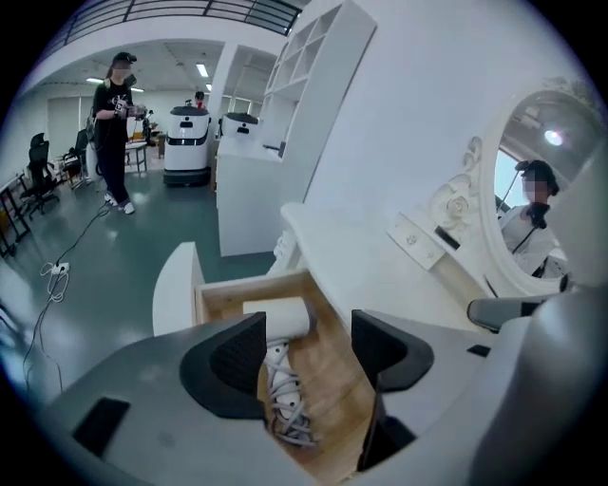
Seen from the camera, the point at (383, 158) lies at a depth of 20.1 inches.
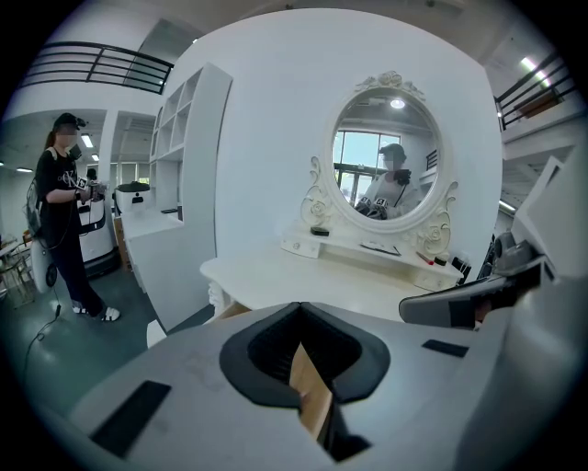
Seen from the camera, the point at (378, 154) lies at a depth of 18.6 inches.
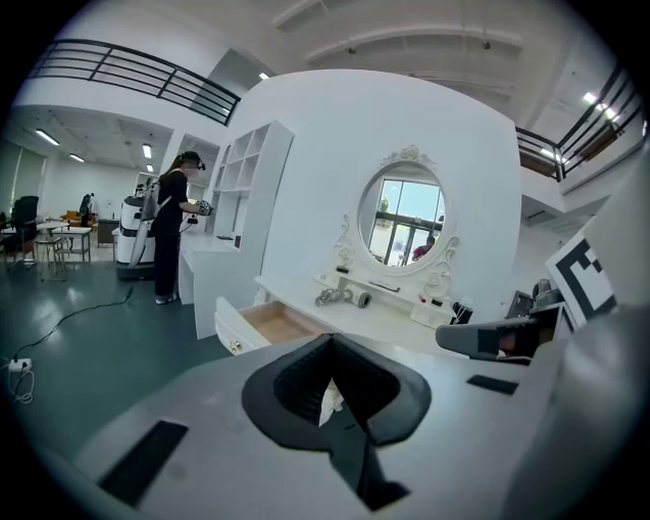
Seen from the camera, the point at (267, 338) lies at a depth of 20.2 inches.
